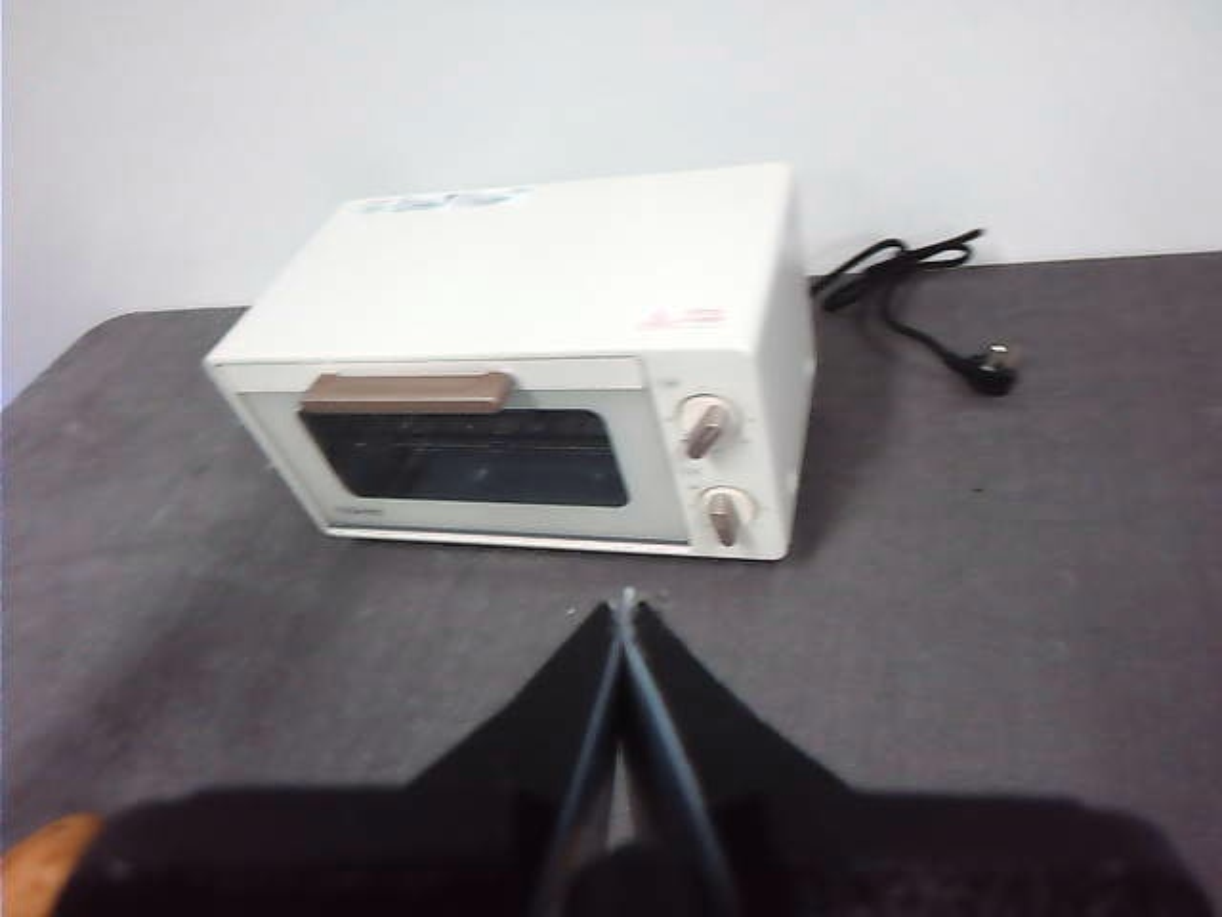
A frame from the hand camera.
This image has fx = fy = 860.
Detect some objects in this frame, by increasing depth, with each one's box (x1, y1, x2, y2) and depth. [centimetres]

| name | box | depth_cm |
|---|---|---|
| white toaster oven | [204, 164, 815, 560] | 47.3 |
| black power cord | [810, 229, 1018, 395] | 65.8 |

